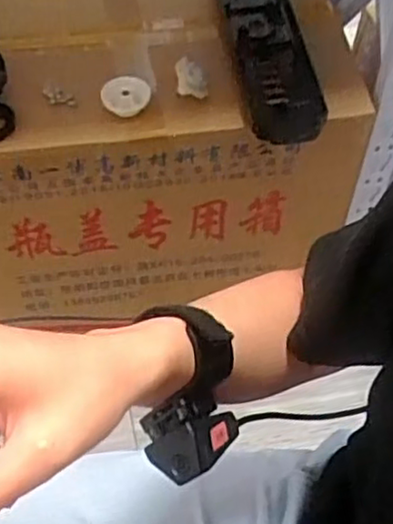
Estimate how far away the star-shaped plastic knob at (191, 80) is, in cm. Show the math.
Edge pixels: (186, 56), (186, 97)
Physical size: about 4.9 cm
Apparent size = 97 - 56 = 41 px
Focal length: about 680 px
Distance from the camera = focal length * physical size / apparent size = 680 * 4.9 / 41 = 81.3 cm
